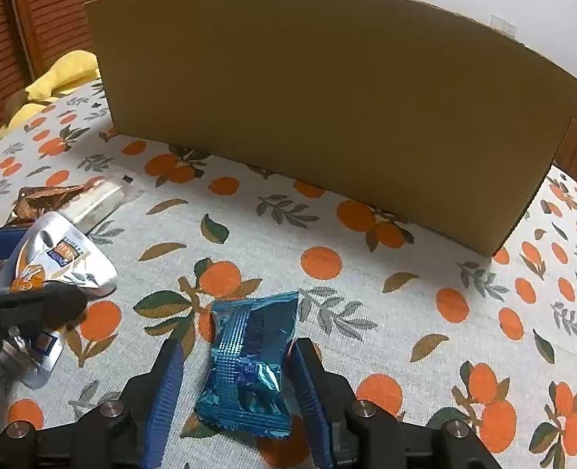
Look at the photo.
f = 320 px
[request] what depth is the cardboard box seen at x=323, y=101 at
1: 9 centimeters 2: 28 centimeters 3: 5 centimeters 4: 16 centimeters
[reply] 4
[request] What depth does the camera see pixel x=481, y=172 at?
1: 7 centimeters 2: 15 centimeters
[reply] 2
[request] Okay, the orange-print cover seen at x=429, y=337 versus the blue foil packet seen at x=250, y=369: which one's closer to the camera?
1: the orange-print cover 2: the blue foil packet
[reply] 2
[request] Tell me the distance from the camera to pixel x=391, y=100.
1: 5 centimeters 2: 8 centimeters 3: 14 centimeters
[reply] 3
[request] Determine whether pixel x=93, y=330 is positioned at a distance of less than 28 centimeters from the camera.
1: No 2: Yes
[reply] 2
[request] Find the depth of pixel x=169, y=17.
1: 29 centimeters 2: 104 centimeters 3: 55 centimeters 4: 15 centimeters
[reply] 4
[request] i need the depth for pixel x=279, y=235
1: 9 centimeters 2: 17 centimeters
[reply] 2
[request] Between pixel x=157, y=325 and pixel x=325, y=234, what's closest to the camera?
1: pixel x=157, y=325 2: pixel x=325, y=234
[reply] 1
